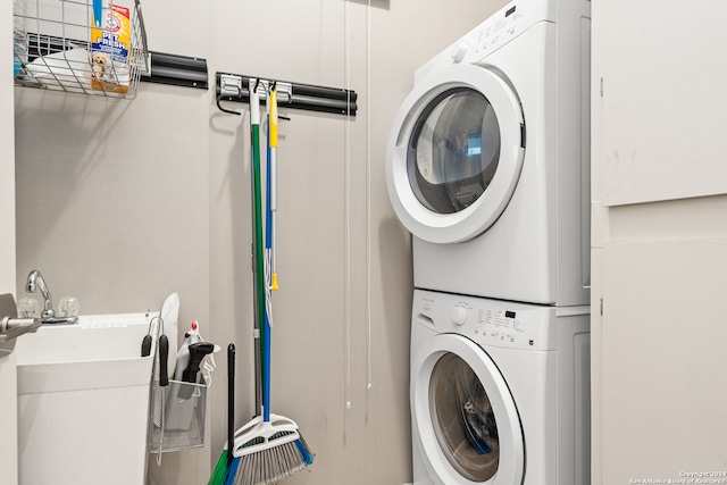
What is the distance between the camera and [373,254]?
1709 millimetres

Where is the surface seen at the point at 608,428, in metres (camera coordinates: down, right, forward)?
(0.42, 0.55, 1.00)

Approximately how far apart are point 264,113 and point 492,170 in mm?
811

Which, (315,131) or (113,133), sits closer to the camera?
(113,133)

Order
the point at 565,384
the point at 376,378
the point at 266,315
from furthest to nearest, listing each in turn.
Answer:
the point at 376,378 → the point at 266,315 → the point at 565,384

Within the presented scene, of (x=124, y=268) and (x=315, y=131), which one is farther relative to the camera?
(x=315, y=131)

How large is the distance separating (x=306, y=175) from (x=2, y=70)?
3.14 feet

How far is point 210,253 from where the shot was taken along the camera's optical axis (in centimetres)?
148

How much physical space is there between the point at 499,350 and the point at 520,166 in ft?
1.63

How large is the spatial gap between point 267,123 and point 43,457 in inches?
43.0

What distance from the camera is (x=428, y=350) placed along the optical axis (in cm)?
145

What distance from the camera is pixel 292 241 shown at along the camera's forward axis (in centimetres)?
159

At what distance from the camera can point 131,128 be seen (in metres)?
1.33

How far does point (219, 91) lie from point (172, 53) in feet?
0.57

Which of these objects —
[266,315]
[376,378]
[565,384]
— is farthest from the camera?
[376,378]

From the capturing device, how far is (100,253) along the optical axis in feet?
4.26

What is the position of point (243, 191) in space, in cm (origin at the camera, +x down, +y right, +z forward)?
(-18, -41, 152)

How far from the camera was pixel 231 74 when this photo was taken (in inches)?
59.2

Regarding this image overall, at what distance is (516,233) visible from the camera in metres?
1.18

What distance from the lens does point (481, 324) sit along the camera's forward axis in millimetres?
1276

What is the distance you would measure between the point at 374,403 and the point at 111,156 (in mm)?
1238

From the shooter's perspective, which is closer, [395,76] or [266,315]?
[266,315]

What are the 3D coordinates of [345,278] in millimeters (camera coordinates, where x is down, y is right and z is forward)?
(137, -66, 1666)
